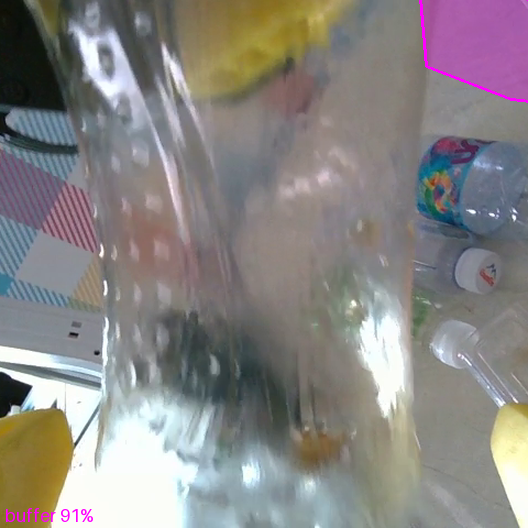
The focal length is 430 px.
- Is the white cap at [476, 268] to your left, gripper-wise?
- No
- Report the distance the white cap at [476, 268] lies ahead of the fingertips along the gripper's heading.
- 20.9 centimetres
